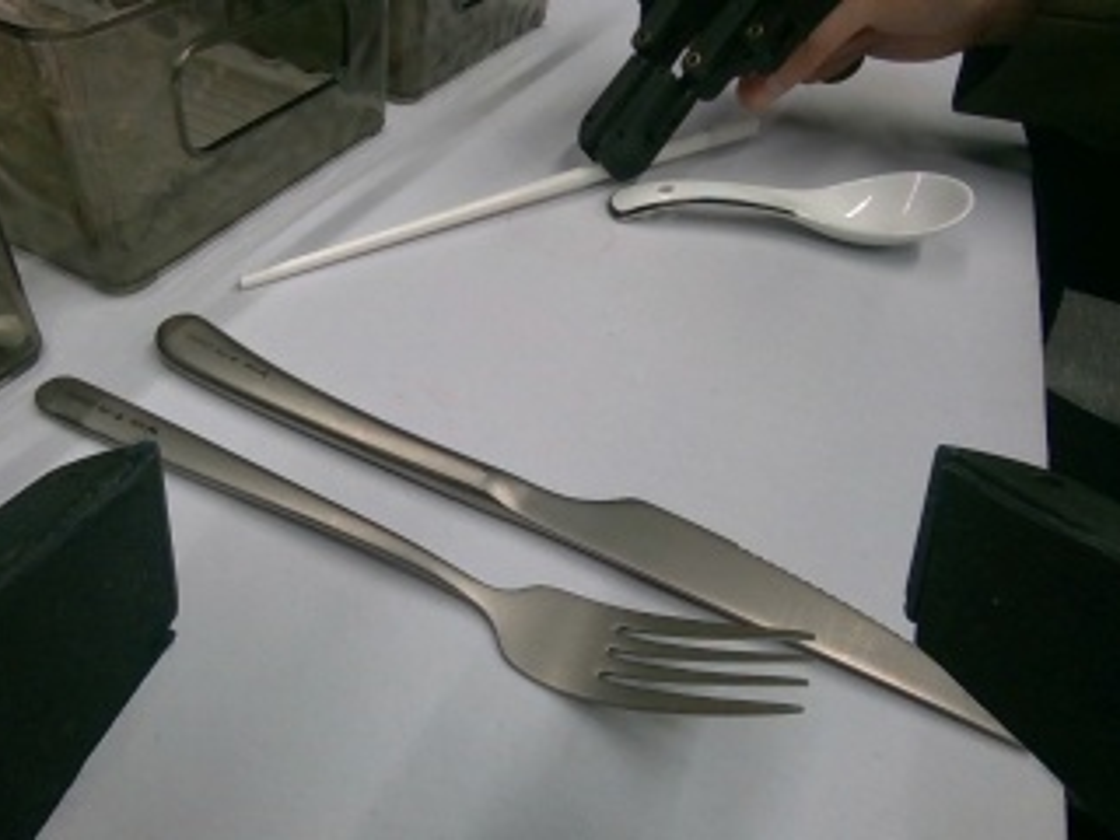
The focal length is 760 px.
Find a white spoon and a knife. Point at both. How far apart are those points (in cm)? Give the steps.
White spoon: pixel (890, 208), depth ~ 29.9 cm
Knife: pixel (624, 533), depth ~ 18.4 cm
Difference in the image plane ~ 17.0 cm
Depth difference = 29.9 - 18.4 = 11.5 cm
Total distance = sqrt(difference in the image plane**2 + depth difference**2) = sqrt(17.0**2 + 11.5**2) = 20.5 cm
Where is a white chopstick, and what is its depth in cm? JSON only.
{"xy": [582, 176], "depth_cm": 29.8}
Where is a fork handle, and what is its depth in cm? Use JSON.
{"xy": [71, 400], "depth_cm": 19.7}
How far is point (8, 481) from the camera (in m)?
0.181
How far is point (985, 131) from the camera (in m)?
0.383
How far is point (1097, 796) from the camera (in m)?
0.064
